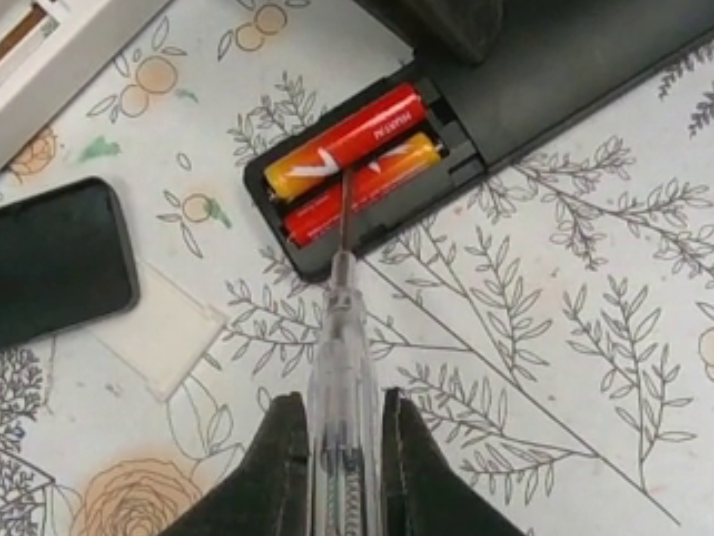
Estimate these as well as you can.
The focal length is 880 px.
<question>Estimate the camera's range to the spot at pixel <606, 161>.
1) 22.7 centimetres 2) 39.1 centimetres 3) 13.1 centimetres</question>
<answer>1</answer>
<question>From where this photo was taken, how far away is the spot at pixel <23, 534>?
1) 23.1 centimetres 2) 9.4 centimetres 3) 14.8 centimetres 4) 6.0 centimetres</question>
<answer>1</answer>
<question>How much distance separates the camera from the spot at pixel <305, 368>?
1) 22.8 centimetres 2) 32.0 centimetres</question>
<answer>1</answer>
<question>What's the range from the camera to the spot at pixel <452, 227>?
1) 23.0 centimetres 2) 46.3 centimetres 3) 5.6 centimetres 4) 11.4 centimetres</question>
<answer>1</answer>
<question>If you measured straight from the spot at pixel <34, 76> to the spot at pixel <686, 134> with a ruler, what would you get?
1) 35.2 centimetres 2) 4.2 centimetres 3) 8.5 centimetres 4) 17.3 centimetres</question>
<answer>4</answer>
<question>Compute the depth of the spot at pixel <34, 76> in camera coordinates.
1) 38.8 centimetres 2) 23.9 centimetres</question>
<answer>2</answer>
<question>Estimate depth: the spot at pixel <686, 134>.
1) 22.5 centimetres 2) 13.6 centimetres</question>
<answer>1</answer>
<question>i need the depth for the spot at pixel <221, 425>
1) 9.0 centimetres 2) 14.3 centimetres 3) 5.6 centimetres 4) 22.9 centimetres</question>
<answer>4</answer>
